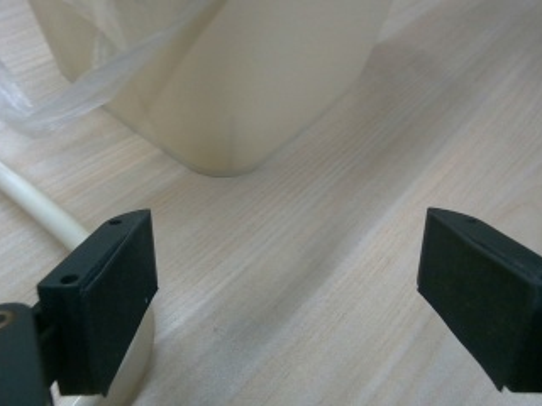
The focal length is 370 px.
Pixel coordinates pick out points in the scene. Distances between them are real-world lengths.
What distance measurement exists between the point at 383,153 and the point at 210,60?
109 mm

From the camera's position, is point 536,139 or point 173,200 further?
point 536,139

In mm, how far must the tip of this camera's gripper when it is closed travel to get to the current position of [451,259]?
46

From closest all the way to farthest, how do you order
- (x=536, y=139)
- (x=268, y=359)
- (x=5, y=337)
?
(x=5, y=337) < (x=268, y=359) < (x=536, y=139)

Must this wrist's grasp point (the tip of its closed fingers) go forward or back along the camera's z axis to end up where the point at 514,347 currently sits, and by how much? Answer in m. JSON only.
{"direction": "back", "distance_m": 0.046}

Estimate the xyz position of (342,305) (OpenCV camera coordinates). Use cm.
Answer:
(2.7, 3.9, 14.2)

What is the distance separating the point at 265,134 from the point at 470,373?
12.1cm

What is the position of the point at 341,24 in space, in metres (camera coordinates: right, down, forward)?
(0.031, -0.079, 0.163)

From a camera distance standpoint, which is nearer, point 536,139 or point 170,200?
point 170,200

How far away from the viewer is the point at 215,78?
0.409ft

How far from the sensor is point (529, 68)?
259 millimetres

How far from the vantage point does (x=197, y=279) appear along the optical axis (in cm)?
14.0

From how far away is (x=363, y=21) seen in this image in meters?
0.180

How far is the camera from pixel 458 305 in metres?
0.082

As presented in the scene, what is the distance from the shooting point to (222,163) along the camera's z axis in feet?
0.525

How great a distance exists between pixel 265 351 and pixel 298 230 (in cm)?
5.2

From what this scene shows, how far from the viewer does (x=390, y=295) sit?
0.481ft

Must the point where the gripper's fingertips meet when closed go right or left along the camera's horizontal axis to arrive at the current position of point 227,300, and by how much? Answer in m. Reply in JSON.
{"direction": "left", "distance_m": 0.022}

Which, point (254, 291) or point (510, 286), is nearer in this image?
point (510, 286)

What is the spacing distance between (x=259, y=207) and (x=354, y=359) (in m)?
0.071

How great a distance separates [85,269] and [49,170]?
118 mm

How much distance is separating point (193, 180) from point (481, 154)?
15.4 centimetres

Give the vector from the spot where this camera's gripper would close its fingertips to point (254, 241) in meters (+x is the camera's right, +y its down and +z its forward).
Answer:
(-0.013, 0.008, 0.039)

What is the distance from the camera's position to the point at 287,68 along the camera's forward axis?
14.5 cm

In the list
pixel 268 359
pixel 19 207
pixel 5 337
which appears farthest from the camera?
pixel 19 207

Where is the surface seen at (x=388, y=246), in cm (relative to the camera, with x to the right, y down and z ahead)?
(5.0, 1.9, 16.0)

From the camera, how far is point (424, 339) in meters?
0.138
